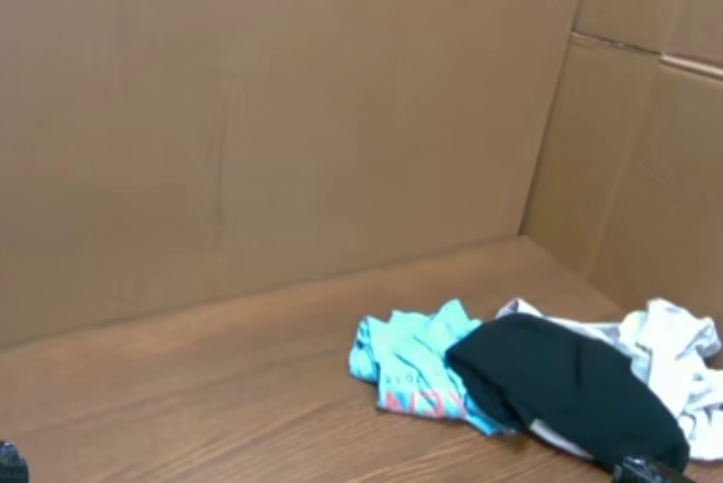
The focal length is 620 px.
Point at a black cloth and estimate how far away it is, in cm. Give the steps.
Position in the image: (547, 375)
Edge pixels: (457, 344), (684, 438)
Size in pixels = √((684 - 457)² + (438 - 344)²) = 246 px
Physical size ≈ 31.3 cm
Depth = focal length × physical size / size in pixels = 620 × 31.3 / 246 = 78.9 cm
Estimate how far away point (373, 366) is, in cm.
87.9
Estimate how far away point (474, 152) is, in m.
1.12
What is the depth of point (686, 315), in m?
0.92
